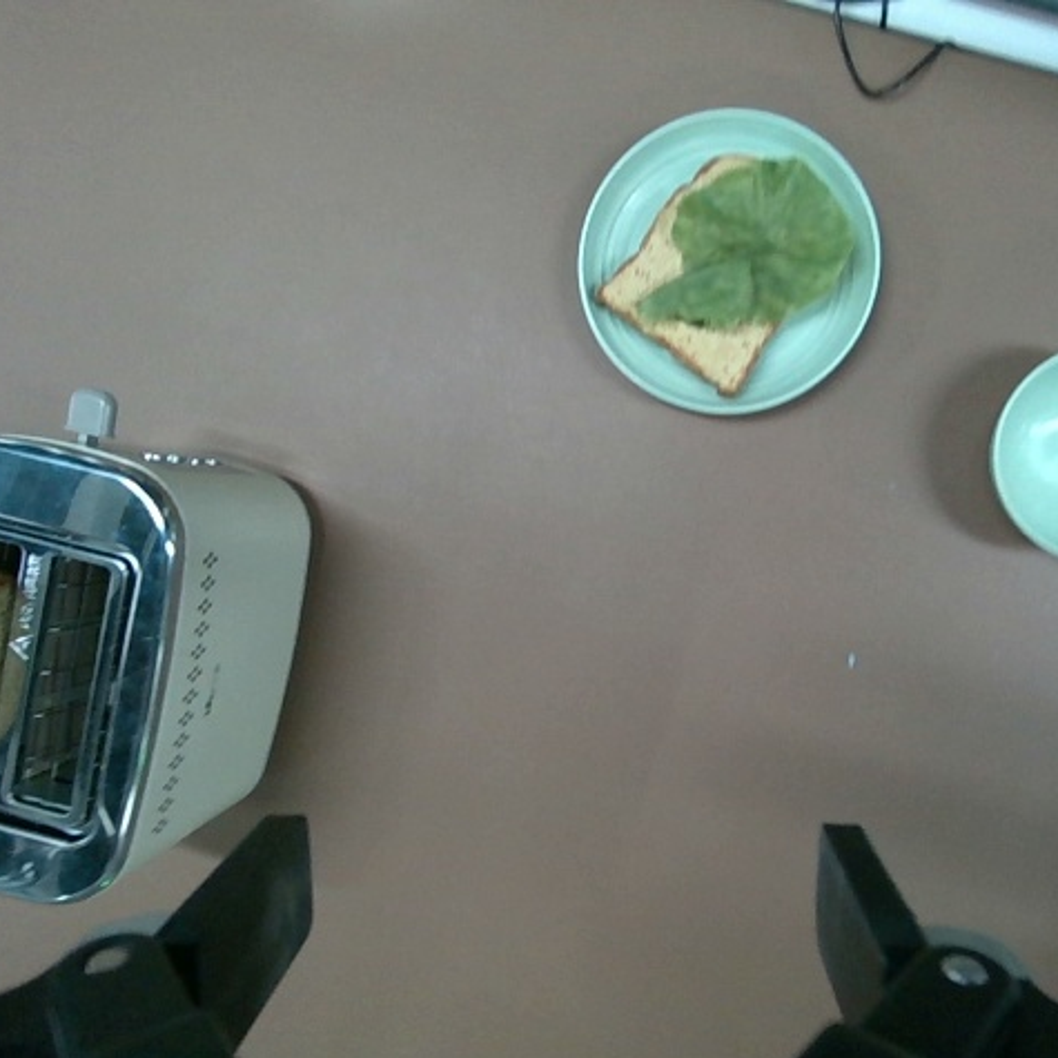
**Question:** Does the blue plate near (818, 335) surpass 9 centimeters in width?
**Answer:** yep

